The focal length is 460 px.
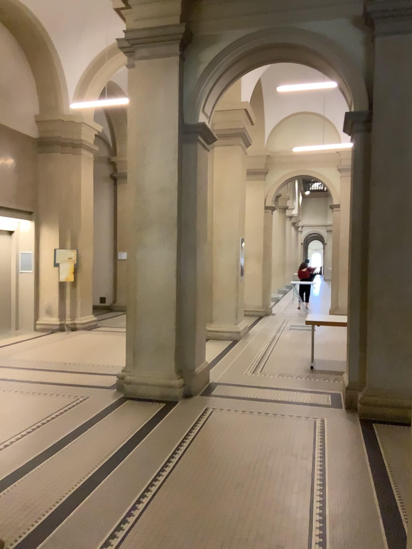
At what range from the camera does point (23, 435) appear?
407 centimetres

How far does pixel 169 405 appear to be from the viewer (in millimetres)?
4930

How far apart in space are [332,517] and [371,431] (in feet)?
5.15

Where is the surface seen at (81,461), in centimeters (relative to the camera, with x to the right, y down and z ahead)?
(-97, 152, 362)

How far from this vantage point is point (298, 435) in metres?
4.18

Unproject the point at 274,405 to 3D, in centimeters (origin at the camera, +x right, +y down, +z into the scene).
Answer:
(75, 147, 492)

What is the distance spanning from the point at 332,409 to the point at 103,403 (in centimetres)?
245

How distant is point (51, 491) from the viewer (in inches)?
124

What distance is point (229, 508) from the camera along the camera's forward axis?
2.96 metres

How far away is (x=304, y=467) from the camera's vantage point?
355cm

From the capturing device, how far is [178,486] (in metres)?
3.23

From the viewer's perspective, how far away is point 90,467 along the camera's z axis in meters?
3.51

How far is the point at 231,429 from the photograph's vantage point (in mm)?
4328

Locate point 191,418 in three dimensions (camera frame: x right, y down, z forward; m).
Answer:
(-0.14, 1.49, 4.57)
